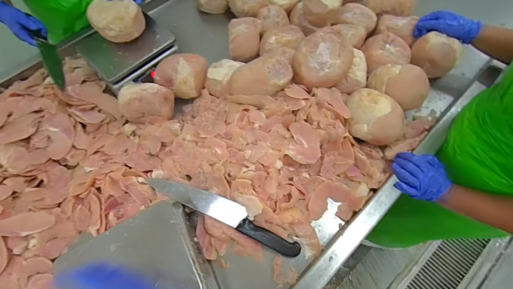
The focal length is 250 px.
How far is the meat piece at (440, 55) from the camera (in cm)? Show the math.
Edges: (459, 41), (428, 77)
True size across the view ≈ 13.0 cm
Apparent size = √((459 − 428)² + (77 − 41)²) = 48 px
Distance from the camera = focal length × true size / apparent size = 250 × 13.0 / 48 = 67.7 cm
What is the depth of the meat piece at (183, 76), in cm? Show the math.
Edges: (153, 77), (205, 76)
True size across the view ≈ 14.7 cm
Apparent size = √((205 − 153)² + (77 − 76)²) = 52 px
Distance from the camera = focal length × true size / apparent size = 250 × 14.7 / 52 = 70.7 cm
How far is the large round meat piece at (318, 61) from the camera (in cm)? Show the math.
Edges: (292, 58), (353, 57)
True size across the view ≈ 15.1 cm
Apparent size = √((353 − 292)² + (58 − 57)²) = 61 px
Distance from the camera = focal length × true size / apparent size = 250 × 15.1 / 61 = 61.9 cm
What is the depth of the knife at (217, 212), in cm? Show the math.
Edges: (147, 179), (298, 254)
True size across the view ≈ 37.1 cm
Apparent size = √((298 − 147)² + (254 − 179)²) = 169 px
Distance from the camera = focal length × true size / apparent size = 250 × 37.1 / 169 = 54.9 cm
